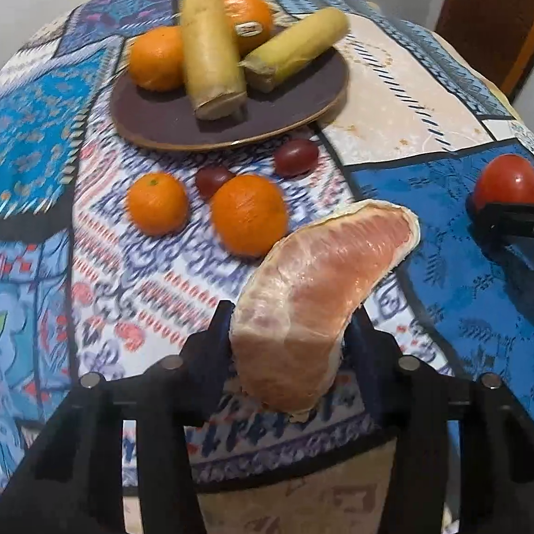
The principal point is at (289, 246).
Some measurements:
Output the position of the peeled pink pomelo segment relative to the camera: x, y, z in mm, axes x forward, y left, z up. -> (102, -1, -26)
